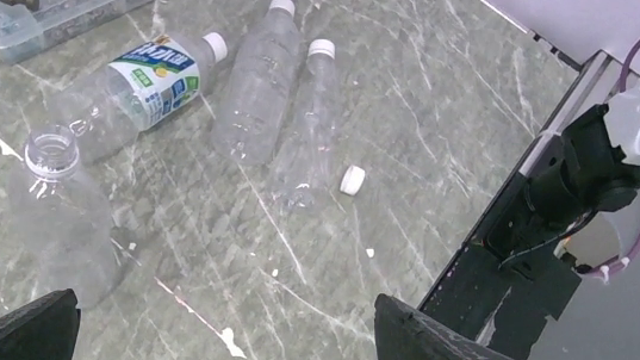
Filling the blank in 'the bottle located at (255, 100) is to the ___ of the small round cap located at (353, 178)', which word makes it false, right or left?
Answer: Right.
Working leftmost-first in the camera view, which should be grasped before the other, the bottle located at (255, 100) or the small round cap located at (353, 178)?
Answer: The bottle.
